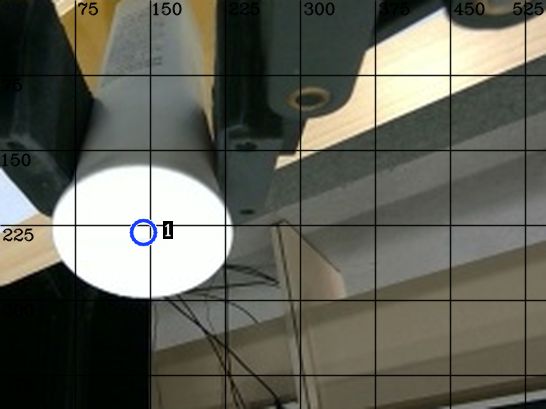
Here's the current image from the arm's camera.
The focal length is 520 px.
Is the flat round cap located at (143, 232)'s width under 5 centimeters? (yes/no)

yes

